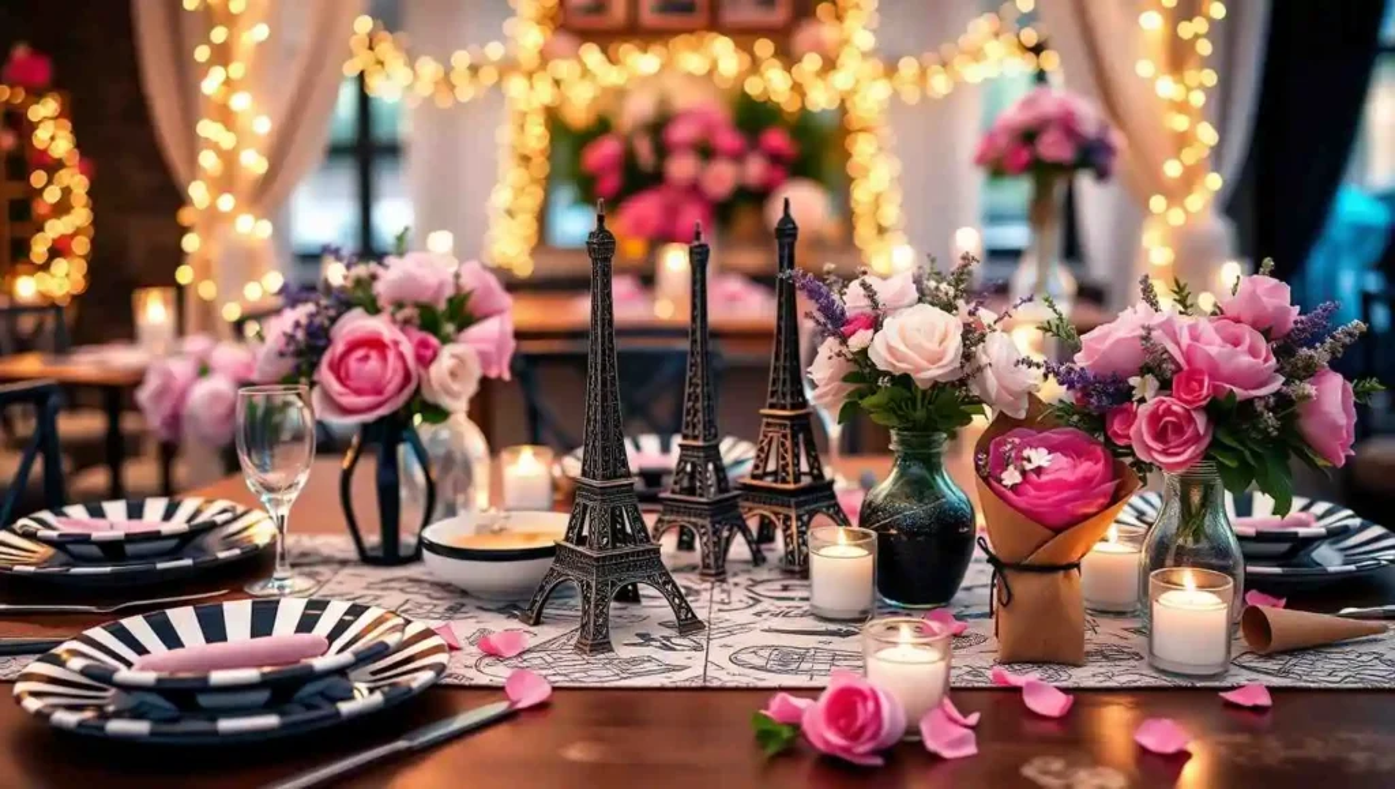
[request] What size is the miniature eiffel tower figurine at pixel (606, 492) along its longest edge?
(A) 0.2 m
(B) 0.3 m
[reply] B
[request] Camera distance of the miniature eiffel tower figurine at pixel (606, 492)?
(A) 0.5 m
(B) 0.3 m
(C) 1.5 m
(D) 0.9 m
[reply] C
